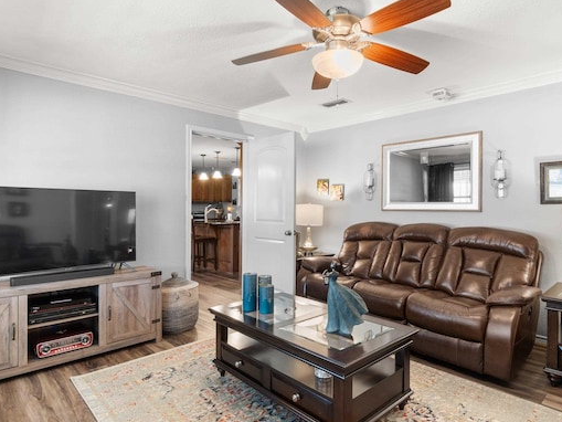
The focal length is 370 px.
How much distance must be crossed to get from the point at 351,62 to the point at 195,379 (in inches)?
94.4

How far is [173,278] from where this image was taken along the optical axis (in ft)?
13.1

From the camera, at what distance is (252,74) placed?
3.46 metres

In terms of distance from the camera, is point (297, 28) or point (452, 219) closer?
point (297, 28)

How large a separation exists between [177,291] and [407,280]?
233cm

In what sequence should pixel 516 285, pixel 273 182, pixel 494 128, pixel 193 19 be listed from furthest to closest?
pixel 273 182 → pixel 494 128 → pixel 516 285 → pixel 193 19

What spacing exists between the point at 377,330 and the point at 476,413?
2.58 ft

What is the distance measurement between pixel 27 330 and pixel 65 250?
0.68 meters

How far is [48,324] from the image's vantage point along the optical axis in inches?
116

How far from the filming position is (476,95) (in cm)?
377

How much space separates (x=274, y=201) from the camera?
14.9 feet

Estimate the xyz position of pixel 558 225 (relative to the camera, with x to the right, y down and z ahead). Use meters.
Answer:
(2.54, 0.13, 3.28)

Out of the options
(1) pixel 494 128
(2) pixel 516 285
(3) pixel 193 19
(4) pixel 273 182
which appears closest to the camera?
(3) pixel 193 19

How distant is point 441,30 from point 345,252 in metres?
2.65

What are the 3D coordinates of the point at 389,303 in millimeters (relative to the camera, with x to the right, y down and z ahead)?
(974, 823, 3282)

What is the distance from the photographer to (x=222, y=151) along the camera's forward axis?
7.51 meters

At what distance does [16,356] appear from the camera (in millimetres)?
2806

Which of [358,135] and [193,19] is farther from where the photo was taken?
[358,135]

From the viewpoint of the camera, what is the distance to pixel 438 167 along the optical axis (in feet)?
13.6

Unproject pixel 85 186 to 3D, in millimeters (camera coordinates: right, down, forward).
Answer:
(-1884, -245, 3623)

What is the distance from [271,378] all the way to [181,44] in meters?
2.48

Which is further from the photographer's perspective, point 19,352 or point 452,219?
point 452,219

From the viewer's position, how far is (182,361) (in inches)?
120
